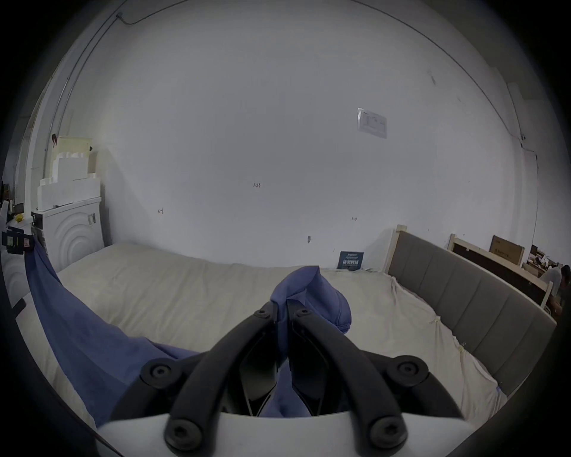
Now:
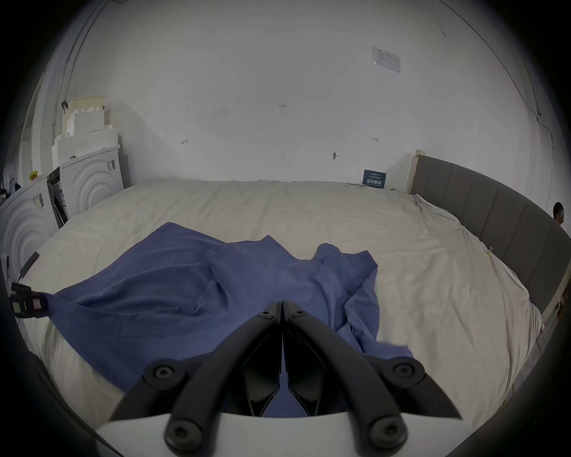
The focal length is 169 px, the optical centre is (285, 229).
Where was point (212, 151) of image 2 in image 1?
[186, 227]
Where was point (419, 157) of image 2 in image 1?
[400, 233]
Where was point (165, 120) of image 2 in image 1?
[144, 184]
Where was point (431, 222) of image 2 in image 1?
[401, 322]
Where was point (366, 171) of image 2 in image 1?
[342, 253]
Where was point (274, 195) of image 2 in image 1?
[238, 297]
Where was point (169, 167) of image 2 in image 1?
[146, 232]
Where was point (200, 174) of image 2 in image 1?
[174, 246]
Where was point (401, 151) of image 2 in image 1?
[381, 227]
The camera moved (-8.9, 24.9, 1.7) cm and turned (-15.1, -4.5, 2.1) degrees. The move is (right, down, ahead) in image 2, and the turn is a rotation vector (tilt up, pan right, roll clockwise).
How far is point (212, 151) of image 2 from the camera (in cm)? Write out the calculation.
Same point in image 1: (186, 227)
Lens distortion: too large to triangulate
Depth by eye ≈ 95.0 cm
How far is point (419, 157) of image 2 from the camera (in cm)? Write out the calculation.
Same point in image 1: (400, 233)
Lens distortion: too large to triangulate
Depth by eye ≈ 84.4 cm
